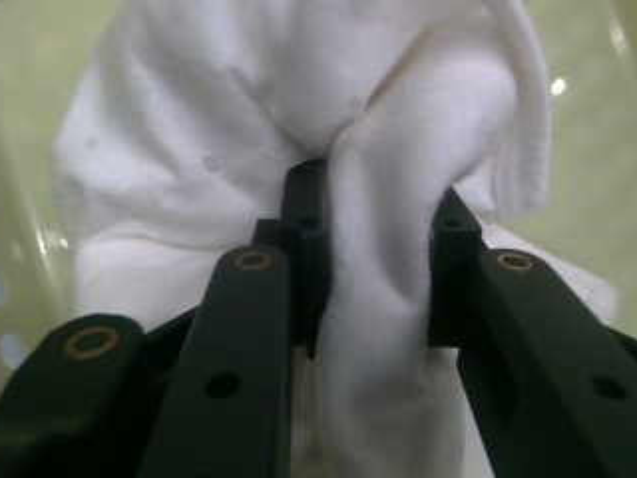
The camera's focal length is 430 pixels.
How far from the camera would you say the spot at [556, 245] is?
=> Around 15.3cm.
Find the distance between the spot at [518, 277] and the camera.
=> Around 7.1cm.
How far is the spot at [227, 50] from me, looking through this camera?
=> Around 9.1cm.
Depth check: which is nearer the camera, the spot at [84, 22] or the spot at [132, 409]?
=> The spot at [132, 409].
What's the camera depth reading for the spot at [620, 184]?
=> Around 15.6cm.
how about the spot at [560, 122], is it farther than 30cm from the camera
Return a boolean.
=> False
Say how far the spot at [620, 184] is from the spot at [556, 245].
=> Around 3.5cm.
